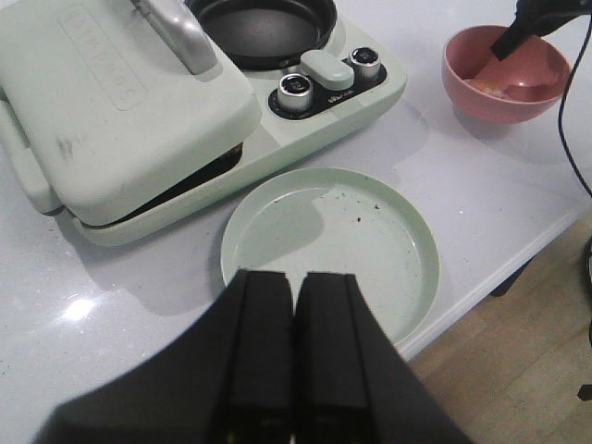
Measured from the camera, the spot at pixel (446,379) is 108.8 cm away.
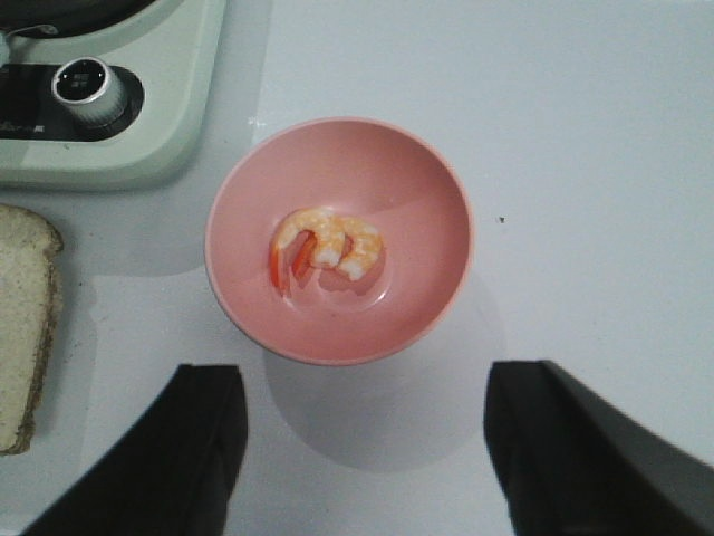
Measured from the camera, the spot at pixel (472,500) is 27.8 cm away.
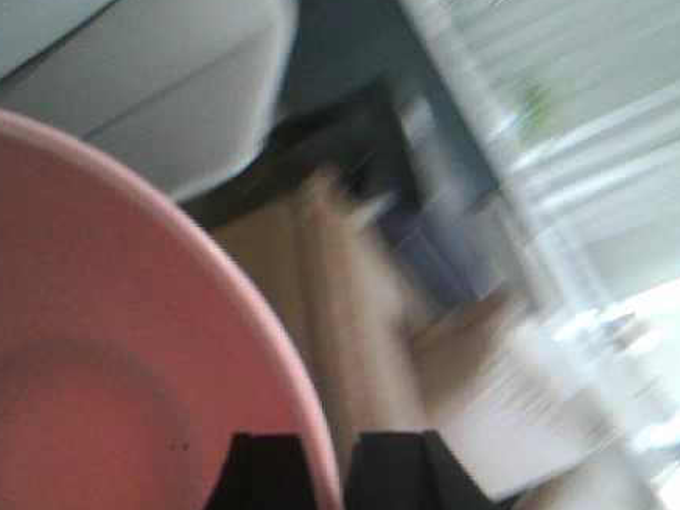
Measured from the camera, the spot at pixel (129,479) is 16.4 cm away.
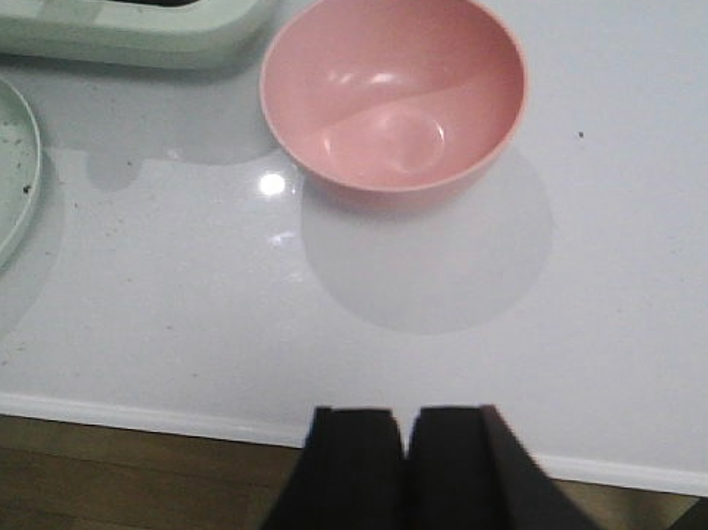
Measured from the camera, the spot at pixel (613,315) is 35.8 cm away.
